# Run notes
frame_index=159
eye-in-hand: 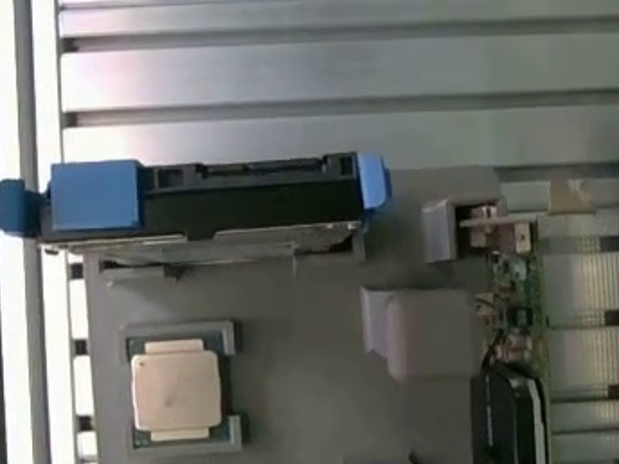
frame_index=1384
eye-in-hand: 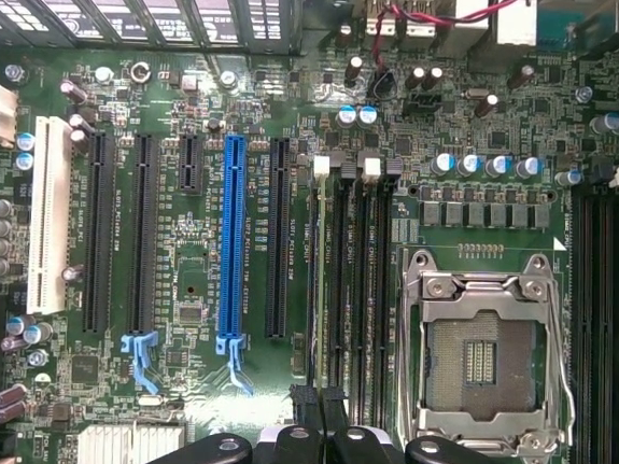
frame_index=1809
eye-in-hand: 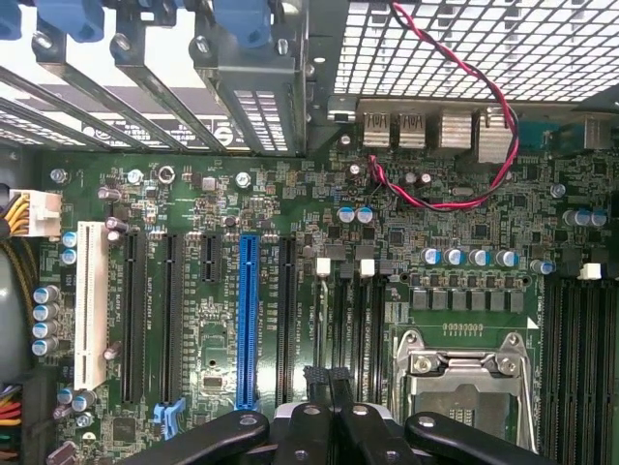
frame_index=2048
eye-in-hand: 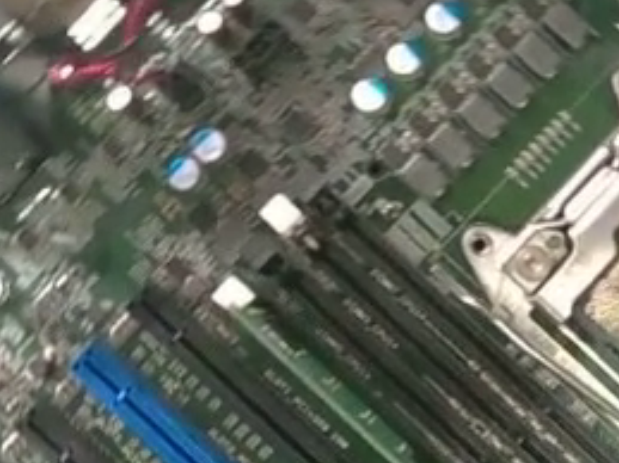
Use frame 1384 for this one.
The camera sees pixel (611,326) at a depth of 20.5cm.
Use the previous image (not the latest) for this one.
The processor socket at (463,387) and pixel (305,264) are 10.9cm apart.
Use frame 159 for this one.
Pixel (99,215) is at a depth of 21.1cm.
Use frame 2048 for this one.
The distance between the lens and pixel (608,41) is 23.7cm.
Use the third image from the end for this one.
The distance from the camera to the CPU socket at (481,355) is 20.0cm.
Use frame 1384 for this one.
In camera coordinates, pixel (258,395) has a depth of 19.6cm.
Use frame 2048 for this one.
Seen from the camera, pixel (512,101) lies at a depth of 23.3cm.
